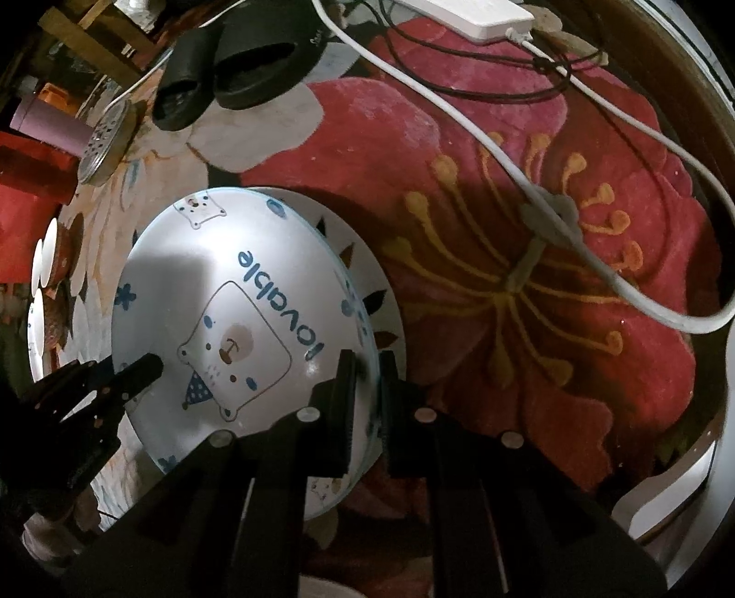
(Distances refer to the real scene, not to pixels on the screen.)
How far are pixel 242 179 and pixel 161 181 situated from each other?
4.50 inches

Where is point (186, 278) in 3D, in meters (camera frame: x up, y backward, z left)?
(0.009, -0.154, 0.112)

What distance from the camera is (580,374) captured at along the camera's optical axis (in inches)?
5.12

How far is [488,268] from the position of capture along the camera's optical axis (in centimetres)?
15.1

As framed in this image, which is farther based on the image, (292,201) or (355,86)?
(355,86)

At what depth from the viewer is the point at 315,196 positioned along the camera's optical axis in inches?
6.89

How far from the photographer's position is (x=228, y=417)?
14.9 centimetres

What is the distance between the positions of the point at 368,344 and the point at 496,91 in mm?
205

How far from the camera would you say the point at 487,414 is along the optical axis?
0.14 meters

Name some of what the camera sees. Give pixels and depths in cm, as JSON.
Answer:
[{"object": "leaf-edged plate", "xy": [381, 298], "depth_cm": 13.3}]

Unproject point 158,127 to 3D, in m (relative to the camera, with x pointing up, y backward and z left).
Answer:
(0.199, -0.227, 0.245)

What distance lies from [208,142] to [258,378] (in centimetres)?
21.1

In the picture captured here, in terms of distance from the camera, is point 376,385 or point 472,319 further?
point 472,319

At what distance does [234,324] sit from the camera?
148 mm

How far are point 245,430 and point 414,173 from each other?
0.19 m

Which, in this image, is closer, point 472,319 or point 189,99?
point 472,319

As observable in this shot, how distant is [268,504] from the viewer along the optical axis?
4.5 cm

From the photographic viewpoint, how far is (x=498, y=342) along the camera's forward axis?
0.14 metres
